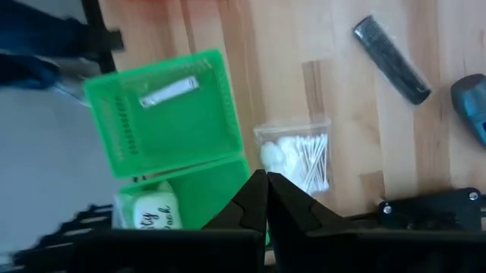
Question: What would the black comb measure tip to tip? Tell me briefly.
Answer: Tip to tip, the black comb measures about 0.126 meters.

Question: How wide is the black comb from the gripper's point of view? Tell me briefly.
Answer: A gripper closing on the black comb needs an opening of about 0.031 meters.

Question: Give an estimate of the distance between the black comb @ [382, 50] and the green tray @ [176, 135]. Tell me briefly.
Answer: Between the black comb @ [382, 50] and the green tray @ [176, 135], the distance is 0.279 meters.

